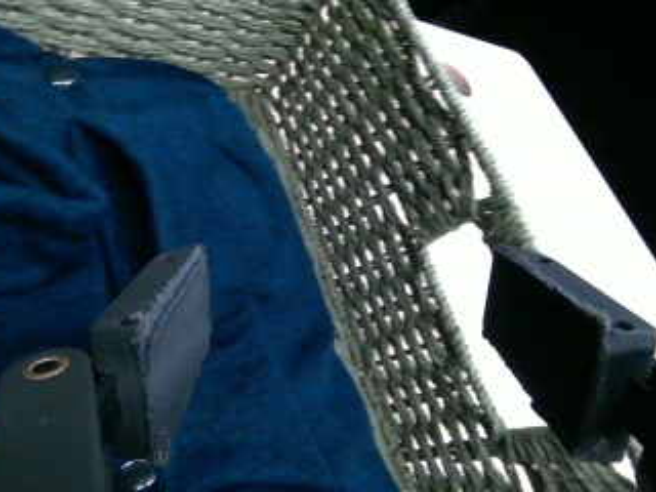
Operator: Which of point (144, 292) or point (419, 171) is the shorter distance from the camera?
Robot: Point (144, 292).
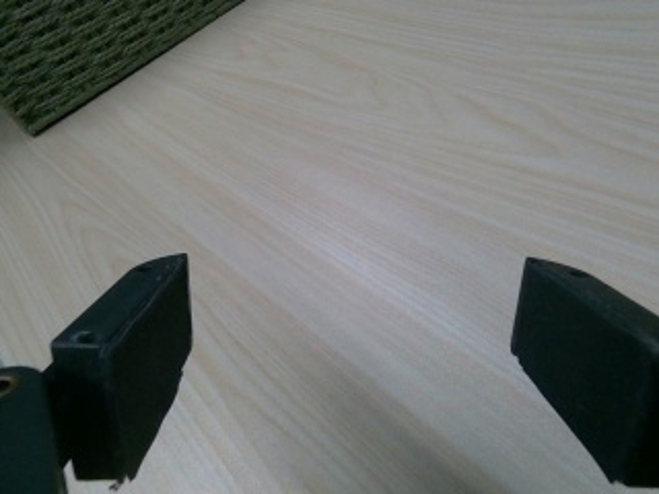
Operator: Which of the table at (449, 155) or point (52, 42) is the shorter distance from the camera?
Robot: The table at (449, 155).
